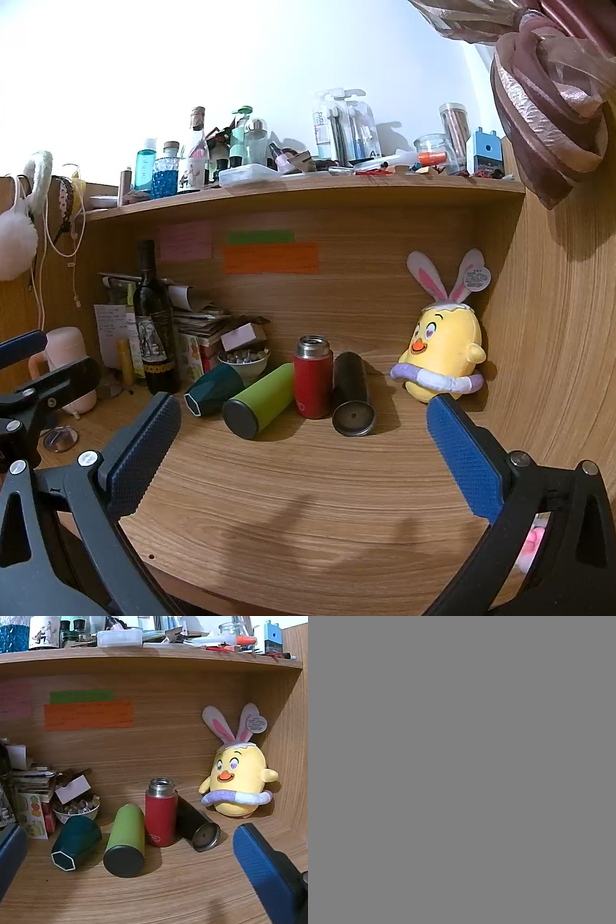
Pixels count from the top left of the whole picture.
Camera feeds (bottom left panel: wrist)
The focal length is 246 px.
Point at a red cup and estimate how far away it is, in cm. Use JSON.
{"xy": [161, 813], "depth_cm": 43.4}
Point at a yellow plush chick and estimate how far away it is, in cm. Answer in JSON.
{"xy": [237, 781], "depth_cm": 50.8}
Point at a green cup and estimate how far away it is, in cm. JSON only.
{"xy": [125, 840], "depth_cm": 37.4}
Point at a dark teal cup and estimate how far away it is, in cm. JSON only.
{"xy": [76, 843], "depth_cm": 38.3}
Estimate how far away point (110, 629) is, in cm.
44.6
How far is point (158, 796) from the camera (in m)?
0.43
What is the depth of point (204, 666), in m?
0.46
